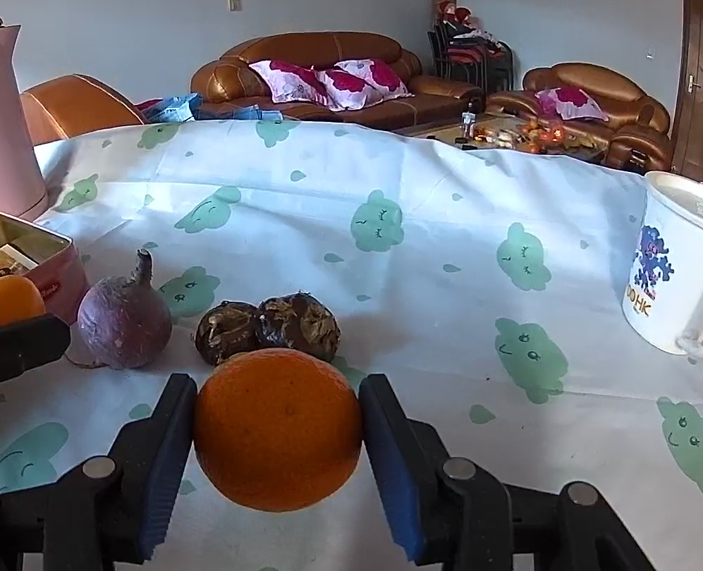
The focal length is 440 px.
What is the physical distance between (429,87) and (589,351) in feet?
11.086

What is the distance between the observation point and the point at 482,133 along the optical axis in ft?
5.992

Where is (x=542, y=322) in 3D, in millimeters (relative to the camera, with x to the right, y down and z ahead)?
(123, 24, 258)

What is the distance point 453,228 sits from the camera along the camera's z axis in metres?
0.342

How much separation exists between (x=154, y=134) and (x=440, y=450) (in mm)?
442

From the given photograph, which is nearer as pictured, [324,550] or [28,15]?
[324,550]

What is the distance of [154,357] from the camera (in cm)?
20.7

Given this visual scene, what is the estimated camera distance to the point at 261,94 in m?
2.296

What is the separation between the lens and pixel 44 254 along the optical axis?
0.261 m

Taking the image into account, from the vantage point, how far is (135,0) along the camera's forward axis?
192.1cm

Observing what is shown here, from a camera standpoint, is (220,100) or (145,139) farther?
(220,100)

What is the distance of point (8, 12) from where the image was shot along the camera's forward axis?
1401 millimetres

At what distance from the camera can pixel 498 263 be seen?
1.041 ft

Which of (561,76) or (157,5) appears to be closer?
(157,5)

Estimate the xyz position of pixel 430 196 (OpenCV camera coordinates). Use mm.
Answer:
(67, -73, 351)

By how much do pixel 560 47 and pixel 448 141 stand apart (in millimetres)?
2705

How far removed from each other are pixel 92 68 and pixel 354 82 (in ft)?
5.339
